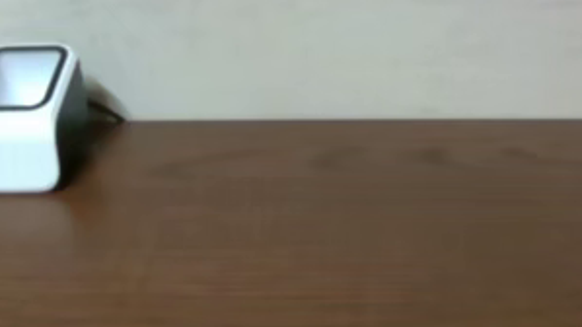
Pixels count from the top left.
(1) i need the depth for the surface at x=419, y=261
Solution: 40.8 cm
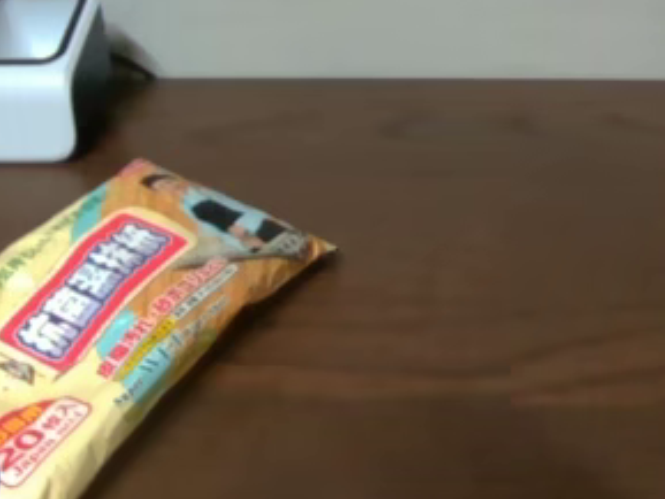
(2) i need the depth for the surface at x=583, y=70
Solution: 57.9 cm
